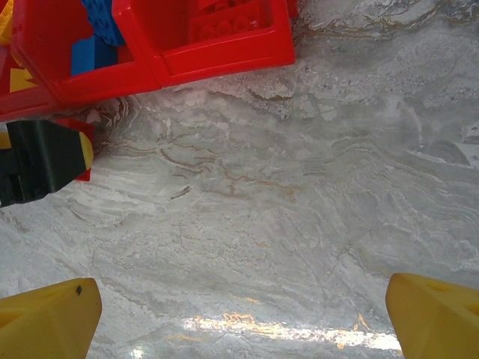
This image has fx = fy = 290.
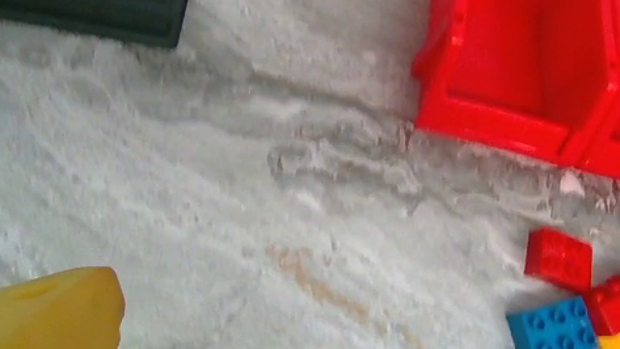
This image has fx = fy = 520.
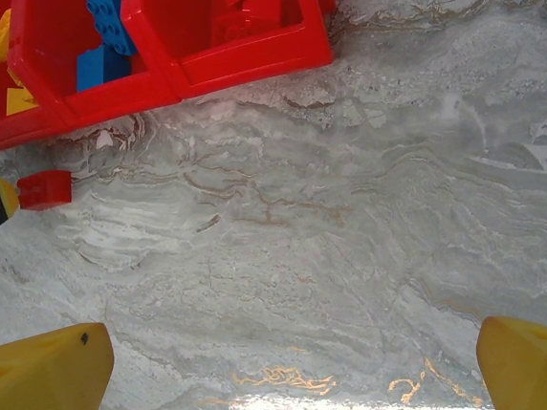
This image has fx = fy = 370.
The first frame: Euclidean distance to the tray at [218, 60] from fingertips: 188 millimeters
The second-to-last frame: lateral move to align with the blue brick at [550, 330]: 109 millimeters right
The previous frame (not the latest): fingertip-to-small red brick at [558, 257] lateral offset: 122 millimeters right
